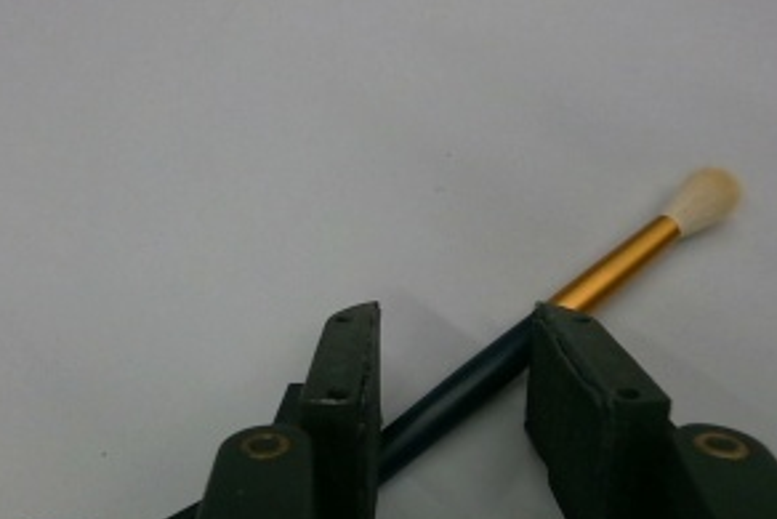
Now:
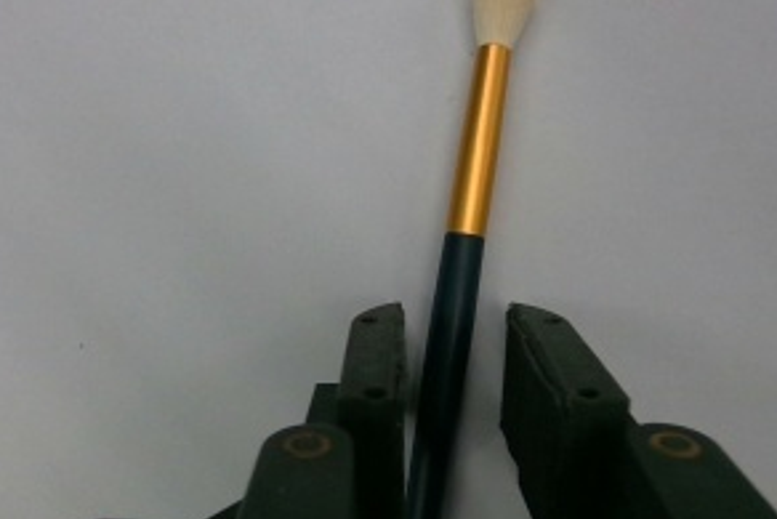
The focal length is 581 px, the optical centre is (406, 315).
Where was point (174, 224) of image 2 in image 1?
[194, 321]
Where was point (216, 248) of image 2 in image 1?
[236, 337]
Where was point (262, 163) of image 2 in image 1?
[275, 258]
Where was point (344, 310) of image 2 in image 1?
hidden
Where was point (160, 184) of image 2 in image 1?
[181, 289]
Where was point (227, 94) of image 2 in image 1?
[240, 209]
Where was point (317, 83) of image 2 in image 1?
[318, 190]
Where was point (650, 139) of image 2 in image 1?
[612, 193]
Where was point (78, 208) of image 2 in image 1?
[101, 320]
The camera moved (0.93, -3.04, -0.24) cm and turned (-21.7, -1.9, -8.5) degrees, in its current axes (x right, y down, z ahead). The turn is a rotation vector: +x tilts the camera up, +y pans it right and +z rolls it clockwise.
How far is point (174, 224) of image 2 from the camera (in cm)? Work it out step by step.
In image 1: (194, 321)
Lens distortion: small
Without the rotation = (194, 321) rotated by (21.7, 1.9, 8.5) degrees = (218, 59)
Shift in y = 59 − 224 = -165 px
Pixels from centre = 59 − 315 = -256 px
Depth = (focal length × move down − pixels from centre × move ahead) / shift = (581 × (-3.04) − (-256) × (-0.24)) / (-165) = (-1766.24 − 61.44) / (-165) = -1827.68 / (-165) = 11.1 cm
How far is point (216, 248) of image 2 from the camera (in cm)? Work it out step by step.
In image 1: (236, 337)
Lens distortion: small
Without the rotation = (236, 337) rotated by (21.7, 1.9, 8.5) degrees = (262, 84)
Shift in y = 84 − 248 = -164 px
Pixels from centre = 84 − 315 = -231 px
Depth = (focal length × move down − pixels from centre × move ahead) / shift = (581 × (-3.04) − (-231) × (-0.24)) / (-164) = (-1766.24 − 55.44) / (-164) = -1821.68 / (-164) = 11.1 cm
